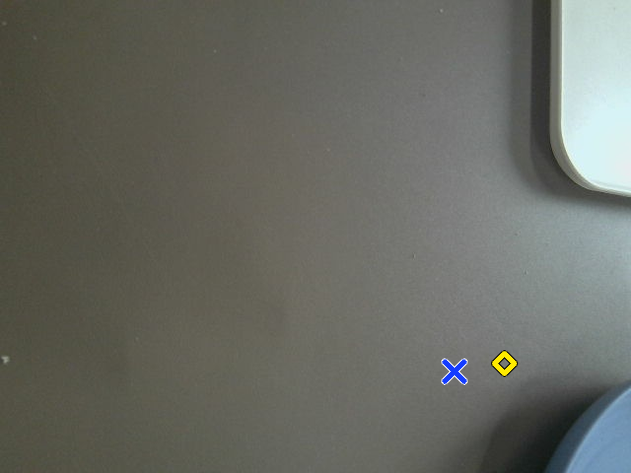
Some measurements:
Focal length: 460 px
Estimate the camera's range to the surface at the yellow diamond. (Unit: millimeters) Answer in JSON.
{"result_mm": 260}
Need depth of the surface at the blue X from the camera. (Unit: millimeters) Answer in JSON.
{"result_mm": 248}
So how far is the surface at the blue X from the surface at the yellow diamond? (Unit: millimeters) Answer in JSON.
{"result_mm": 34}
